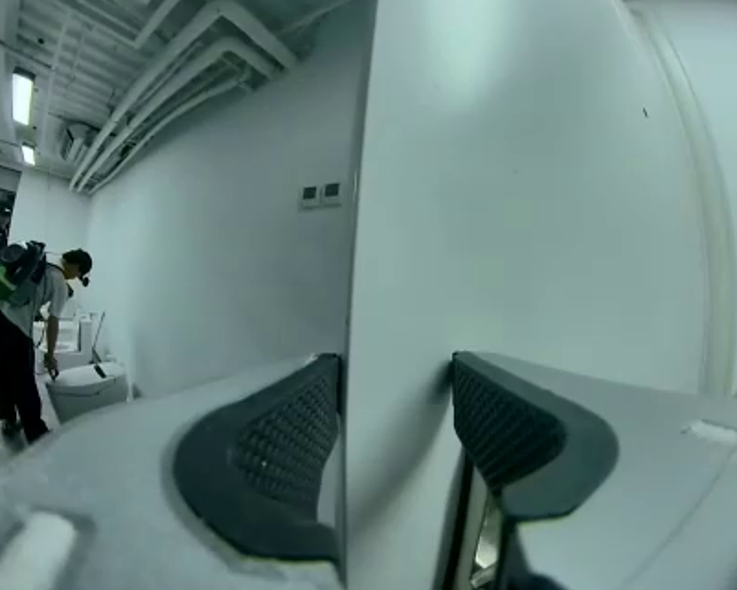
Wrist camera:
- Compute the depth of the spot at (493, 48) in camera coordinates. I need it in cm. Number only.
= 9.6
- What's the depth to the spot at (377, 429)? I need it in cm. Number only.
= 10.9
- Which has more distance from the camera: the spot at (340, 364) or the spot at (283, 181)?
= spot at (283, 181)
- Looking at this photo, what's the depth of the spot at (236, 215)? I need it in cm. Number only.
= 148.0
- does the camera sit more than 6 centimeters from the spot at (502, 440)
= Yes.
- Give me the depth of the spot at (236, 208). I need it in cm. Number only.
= 147.7
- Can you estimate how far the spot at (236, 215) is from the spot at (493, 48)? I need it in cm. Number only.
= 164.3
